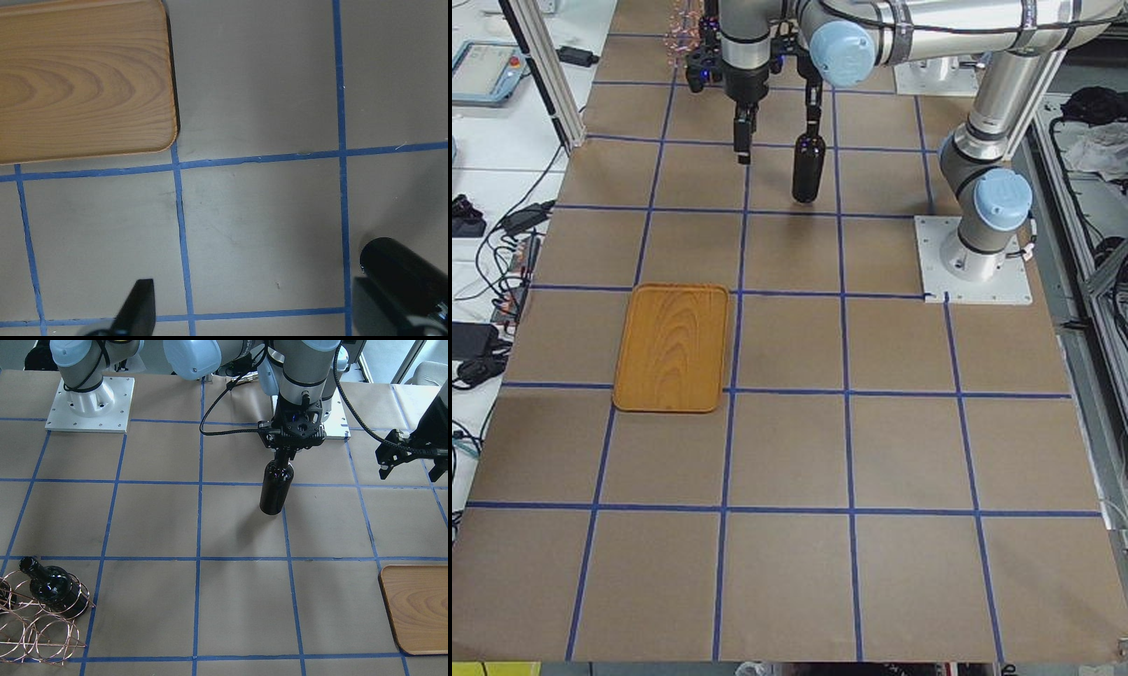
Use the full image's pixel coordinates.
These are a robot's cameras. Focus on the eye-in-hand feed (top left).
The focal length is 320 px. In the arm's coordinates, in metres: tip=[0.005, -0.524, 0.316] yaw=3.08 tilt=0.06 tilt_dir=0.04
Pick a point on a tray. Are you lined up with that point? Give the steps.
Tray: pixel (78, 78)
Spot straight below the gripper: (246, 184)
Error right in the image ≈ -0.242 m
Error up in the image ≈ 0.156 m
Image right, in the arm's axes = (cos(yaw), sin(yaw)) = (cos(3.08), sin(3.08)) = (-0.998, 0.062)
Image up, in the arm's axes = (-sin(yaw), cos(yaw)) = (-0.062, -0.998)
Move = error right · image right + error up · image up = -0.242 · (-0.998, 0.062) + 0.156 · (-0.062, -0.998) = (0.232, -0.171) m
Target = tip + move = (0.005, -0.524) + (0.232, -0.171) = (0.237, -0.695) m
Length of the move = √(0.232² + (-0.171)²) = 0.288 m
Lined up (within 0.02 m)? 0.288 ≥ 0.02, so no
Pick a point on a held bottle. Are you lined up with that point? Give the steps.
Held bottle: pixel (413, 281)
Spot straight below the gripper: (246, 184)
Error right in the image ≈ 0.172 m
Error up in the image ≈ -0.081 m
Image right, in the arm's axes = (cos(yaw), sin(yaw)) = (cos(3.08), sin(3.08)) = (-0.998, 0.062)
Image up, in the arm's axes = (-sin(yaw), cos(yaw)) = (-0.062, -0.998)
Move = error right · image right + error up · image up = 0.172 · (-0.998, 0.062) + (-0.081) · (-0.062, -0.998) = (-0.167, 0.092) m
Target = tip + move = (0.005, -0.524) + (-0.167, 0.092) = (-0.162, -0.432) m
Length of the move = √((-0.167)² + 0.092²) = 0.191 m
Lined up (within 0.02 m)? 0.191 ≥ 0.02, so no
